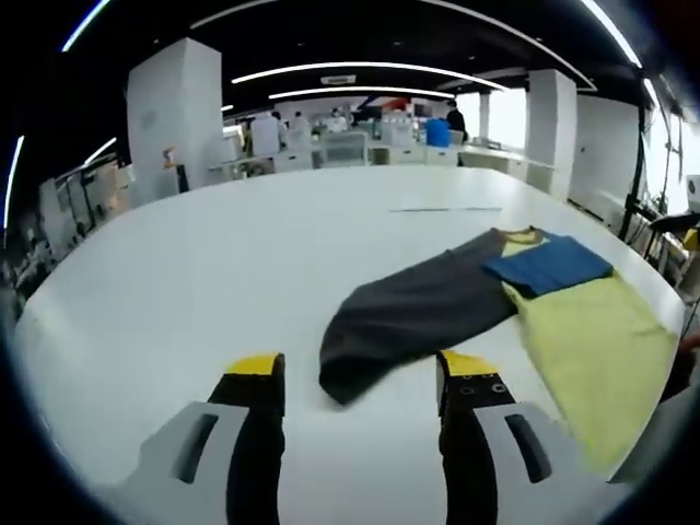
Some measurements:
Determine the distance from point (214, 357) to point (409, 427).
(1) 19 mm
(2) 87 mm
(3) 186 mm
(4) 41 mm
3

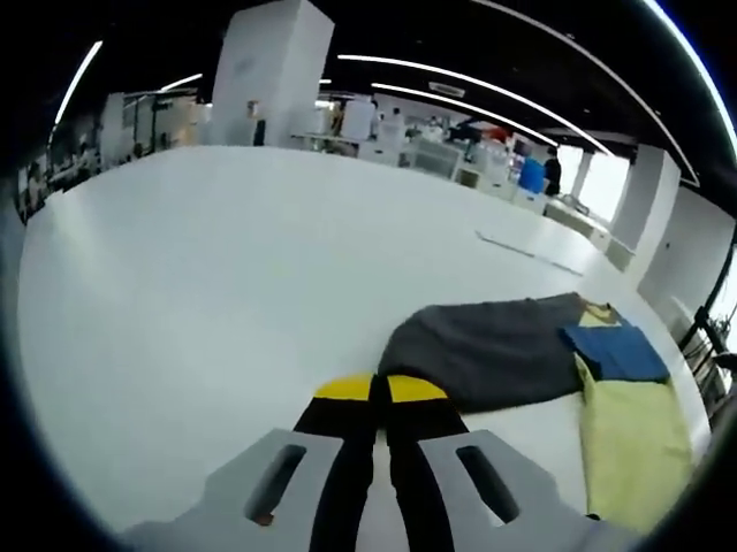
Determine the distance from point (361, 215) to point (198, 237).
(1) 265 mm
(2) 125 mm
1

